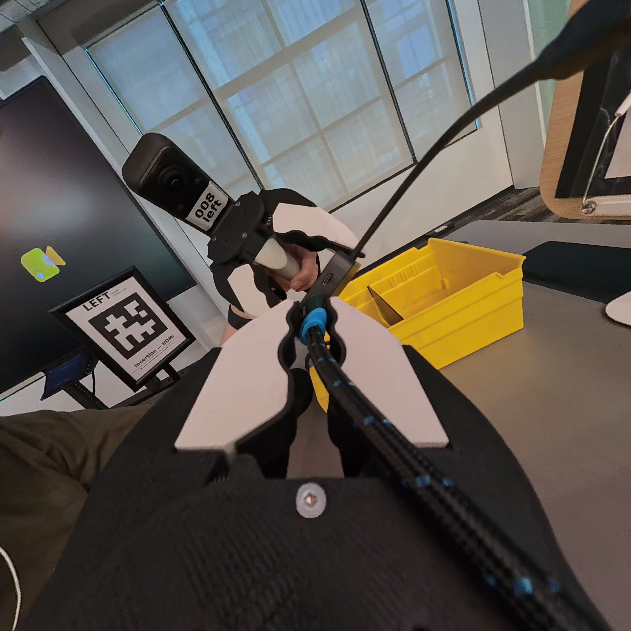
1. Depth to the framed marker sign @ <127, 327>, please.
31.9 inches.
2. How far does the camera sit from the spot at <596, 42>?
1.7 inches.
3. quick q: the spot at <376, 99> under 70 inches from the cam? Yes or no?
No.
